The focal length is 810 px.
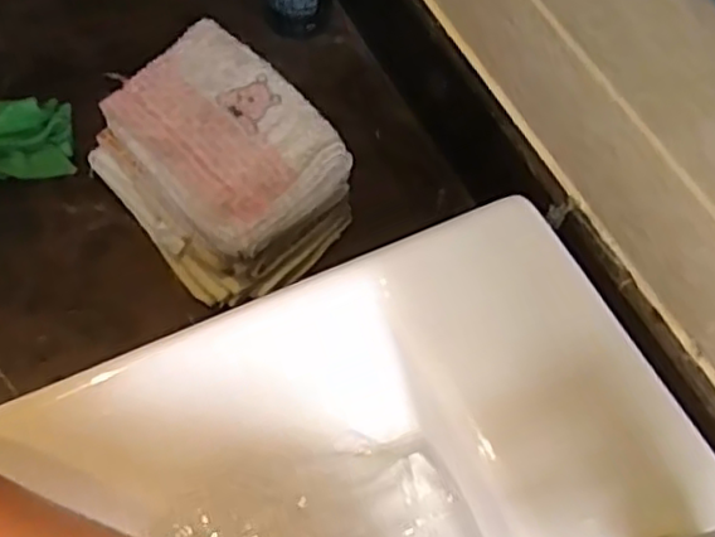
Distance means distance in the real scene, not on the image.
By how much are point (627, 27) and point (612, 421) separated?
0.221 m

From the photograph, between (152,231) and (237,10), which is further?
(237,10)

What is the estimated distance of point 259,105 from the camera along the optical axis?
1.914 feet

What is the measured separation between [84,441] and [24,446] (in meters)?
0.033

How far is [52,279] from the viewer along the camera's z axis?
1.987ft

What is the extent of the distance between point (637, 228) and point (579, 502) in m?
0.182

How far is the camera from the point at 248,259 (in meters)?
0.557

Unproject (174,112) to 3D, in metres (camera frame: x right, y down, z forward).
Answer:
(-0.133, -0.113, 0.569)

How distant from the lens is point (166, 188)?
565 millimetres

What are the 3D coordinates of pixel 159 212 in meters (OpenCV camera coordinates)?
(-0.152, -0.043, 0.603)

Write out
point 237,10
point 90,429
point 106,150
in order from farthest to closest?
point 237,10 > point 106,150 > point 90,429

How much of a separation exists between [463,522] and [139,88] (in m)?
0.375

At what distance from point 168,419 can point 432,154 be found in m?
0.331

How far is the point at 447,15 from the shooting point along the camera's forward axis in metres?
0.628

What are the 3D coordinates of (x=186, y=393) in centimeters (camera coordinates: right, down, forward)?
(-10.1, 7.3, 47.2)

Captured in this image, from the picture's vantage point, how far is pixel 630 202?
0.535m

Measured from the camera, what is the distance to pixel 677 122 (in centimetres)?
47.5

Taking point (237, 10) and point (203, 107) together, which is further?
point (237, 10)

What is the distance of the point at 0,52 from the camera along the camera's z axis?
0.685 m

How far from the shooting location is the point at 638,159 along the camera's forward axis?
0.513 metres

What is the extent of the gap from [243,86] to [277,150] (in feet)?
0.195

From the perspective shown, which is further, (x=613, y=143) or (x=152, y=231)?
(x=152, y=231)

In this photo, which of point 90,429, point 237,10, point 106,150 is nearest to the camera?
point 90,429
